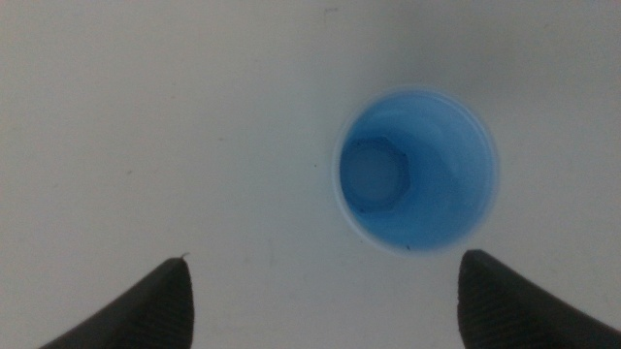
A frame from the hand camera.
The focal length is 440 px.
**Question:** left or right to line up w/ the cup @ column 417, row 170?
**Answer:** The answer is right.

